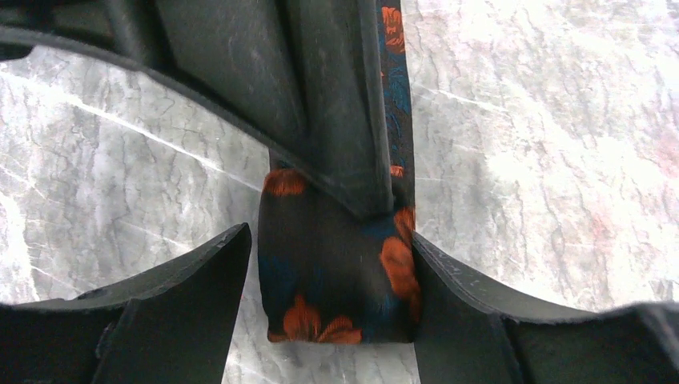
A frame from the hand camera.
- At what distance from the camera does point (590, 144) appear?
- 15.6 cm
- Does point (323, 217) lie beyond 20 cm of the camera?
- no
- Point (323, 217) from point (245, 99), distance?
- 4.5 cm
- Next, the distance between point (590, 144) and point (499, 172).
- 4.4 cm
